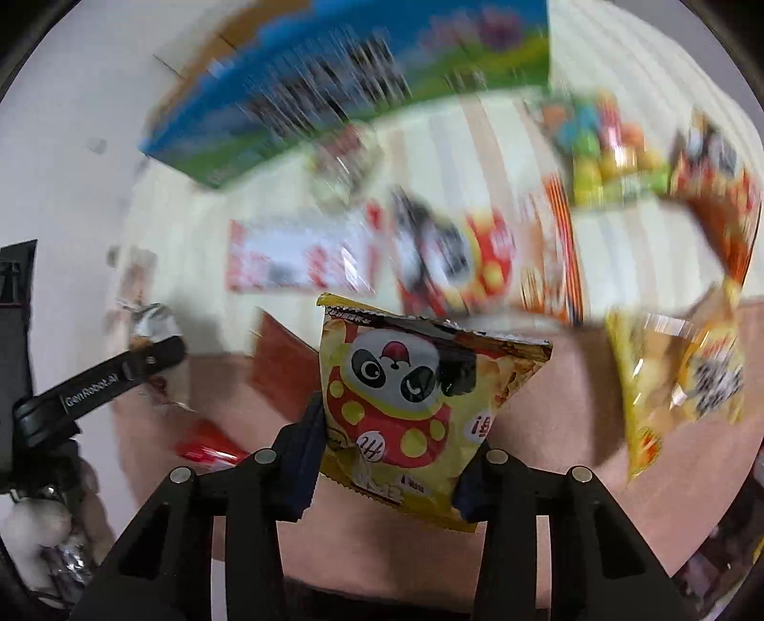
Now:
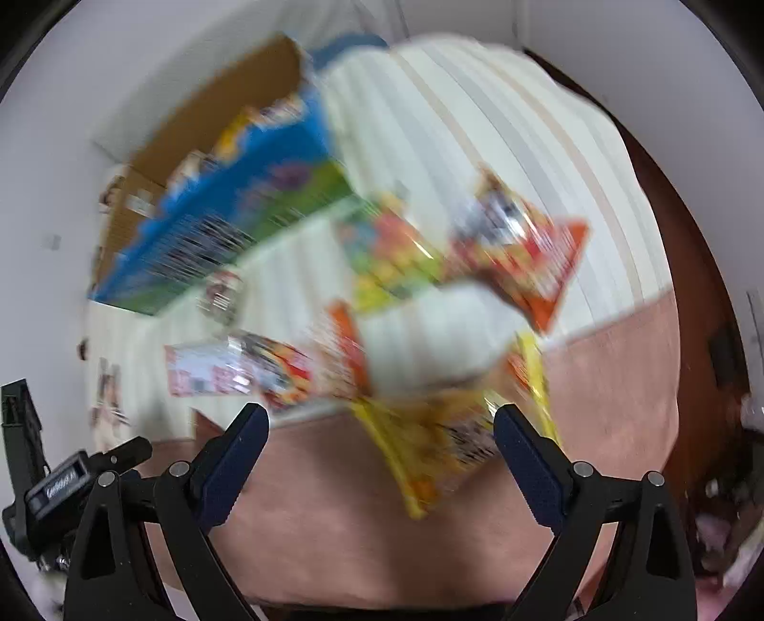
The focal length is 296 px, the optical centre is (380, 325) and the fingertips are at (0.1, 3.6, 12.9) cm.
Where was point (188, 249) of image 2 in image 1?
[316, 82]
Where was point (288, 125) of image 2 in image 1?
out of view
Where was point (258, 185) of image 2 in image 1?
[460, 21]
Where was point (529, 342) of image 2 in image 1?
[730, 293]
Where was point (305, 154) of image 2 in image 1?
[526, 10]
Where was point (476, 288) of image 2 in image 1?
[689, 217]
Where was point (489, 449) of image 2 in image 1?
[723, 398]
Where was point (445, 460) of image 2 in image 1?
[676, 411]
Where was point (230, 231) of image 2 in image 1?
[389, 71]
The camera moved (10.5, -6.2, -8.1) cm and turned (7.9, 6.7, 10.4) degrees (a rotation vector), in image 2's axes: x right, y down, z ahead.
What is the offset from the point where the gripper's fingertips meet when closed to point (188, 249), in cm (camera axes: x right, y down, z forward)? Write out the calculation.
Match in image 1: (316, 82)
Lens distortion: too large to triangulate
Estimated depth: about 25.2 cm
Right of the camera: about -19.9 cm
Down from the camera: about -7.8 cm
Offset = (right, down, depth) - fingertips = (-19.9, -7.8, 25.2) - (0.1, 3.6, 12.9) = (-20.0, -11.4, 12.3) cm
Would the fingertips close on that exact spot? no
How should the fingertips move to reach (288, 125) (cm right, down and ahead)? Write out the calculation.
Match in image 1: out of view, so can't triangulate
Estimated depth: about 16.6 cm
Right of the camera: about -6.5 cm
Down from the camera: about -14.0 cm
Offset = (right, down, depth) - fingertips = (-6.5, -14.0, 16.6) - (0.1, 3.6, 12.9) = (-6.6, -17.6, 3.7) cm
Would the fingertips close on that exact spot? no
